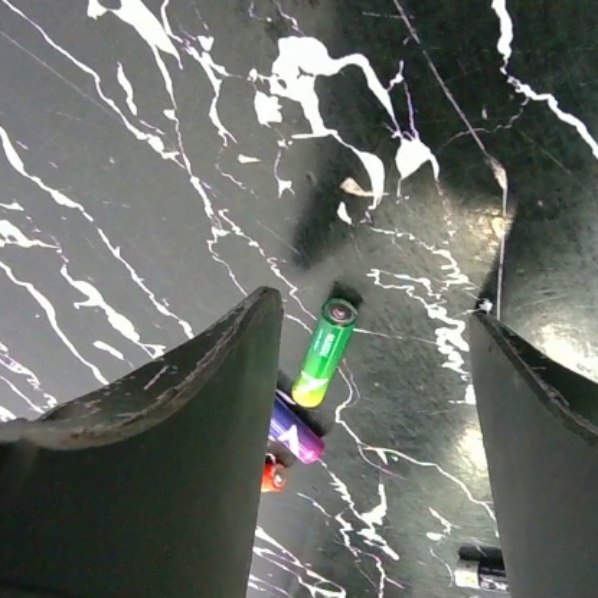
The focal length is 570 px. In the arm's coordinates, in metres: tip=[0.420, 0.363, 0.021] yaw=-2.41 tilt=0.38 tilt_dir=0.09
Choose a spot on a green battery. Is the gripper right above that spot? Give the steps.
Green battery: at (336, 323)
Where the gripper would land: (382, 308)
Gap right in the image ≈ -0.012 m
Gap up in the image ≈ -0.004 m
Image right, in the arm's axes = (cos(yaw), sin(yaw)) = (cos(-2.41), sin(-2.41)) = (-0.744, -0.668)
Image up, in the arm's axes = (-sin(yaw), cos(yaw)) = (0.668, -0.744)
Move = gap right × image right + gap up × image up = -0.012 × (-0.744, -0.668) + (-0.004) × (0.668, -0.744) = (0.006, 0.011) m
New position = tip + move = (0.420, 0.363) + (0.006, 0.011) = (0.426, 0.374) m
Distance to move = √(0.006² + 0.011²) = 0.013 m
Lined up (within 0.02 m)? 0.013 < 0.02, so yes
